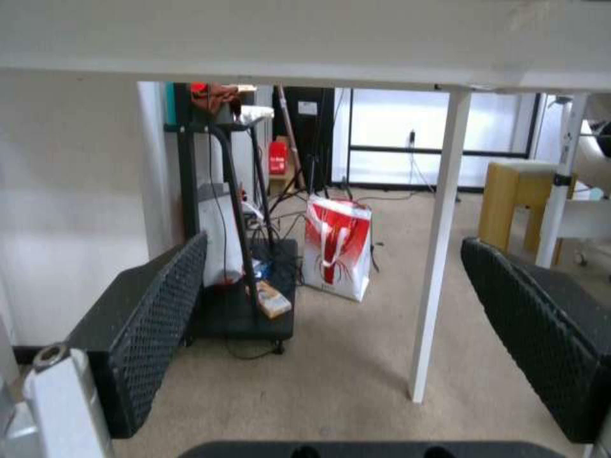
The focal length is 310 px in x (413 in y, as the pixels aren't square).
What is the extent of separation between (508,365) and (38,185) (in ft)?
5.091

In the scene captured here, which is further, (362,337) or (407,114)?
(407,114)

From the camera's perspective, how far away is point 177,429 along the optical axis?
0.845m

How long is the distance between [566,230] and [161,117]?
5.212 ft

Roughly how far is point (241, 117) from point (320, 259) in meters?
0.585

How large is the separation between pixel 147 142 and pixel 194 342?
0.552m

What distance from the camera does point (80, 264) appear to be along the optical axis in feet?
3.051

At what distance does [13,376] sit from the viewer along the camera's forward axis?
3.128ft

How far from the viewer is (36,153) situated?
2.756 ft

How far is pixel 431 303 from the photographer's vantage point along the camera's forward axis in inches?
32.96

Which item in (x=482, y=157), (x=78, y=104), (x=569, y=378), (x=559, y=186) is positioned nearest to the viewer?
(x=569, y=378)

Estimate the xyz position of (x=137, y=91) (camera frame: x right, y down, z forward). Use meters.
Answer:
(-0.462, -0.286, 0.827)

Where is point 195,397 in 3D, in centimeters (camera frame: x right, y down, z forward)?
(-34.1, 37.6, 93.5)

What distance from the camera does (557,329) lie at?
0.077 m

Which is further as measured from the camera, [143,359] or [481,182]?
[481,182]

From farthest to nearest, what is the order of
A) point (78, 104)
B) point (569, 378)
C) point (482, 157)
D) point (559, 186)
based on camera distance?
point (482, 157)
point (559, 186)
point (78, 104)
point (569, 378)

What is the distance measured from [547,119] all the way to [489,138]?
18.60 inches

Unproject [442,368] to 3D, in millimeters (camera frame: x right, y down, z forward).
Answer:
(464, 354, 1067)

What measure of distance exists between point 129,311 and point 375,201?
8.959 feet

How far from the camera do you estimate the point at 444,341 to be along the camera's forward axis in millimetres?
1184

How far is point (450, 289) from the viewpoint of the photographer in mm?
1509

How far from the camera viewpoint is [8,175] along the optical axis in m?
0.854

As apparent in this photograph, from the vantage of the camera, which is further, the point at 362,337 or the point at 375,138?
the point at 375,138
